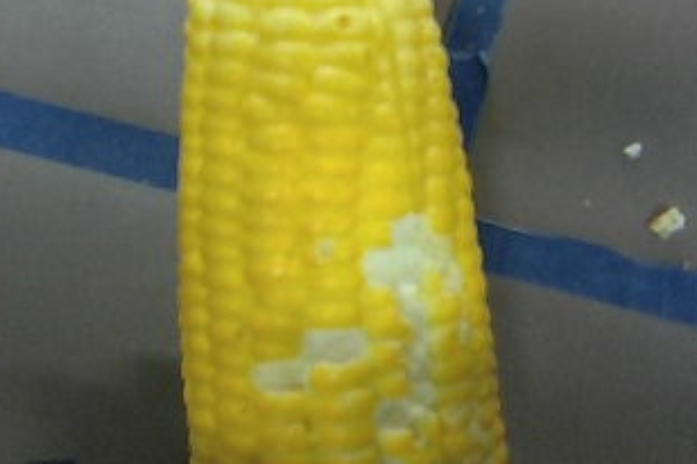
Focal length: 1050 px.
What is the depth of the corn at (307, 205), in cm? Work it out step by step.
True size ≈ 4.3 cm
Endpoints: (179, 216), (468, 192)
Size in the image = sqrt((468 - 179)^2 + (216 - 192)^2) = 290 px
Distance from the camera = focal length * true size / size in the image = 1050 * 4.3 / 290 = 15.6 cm
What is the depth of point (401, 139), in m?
0.15
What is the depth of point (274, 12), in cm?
14.5
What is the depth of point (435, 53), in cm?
15.4
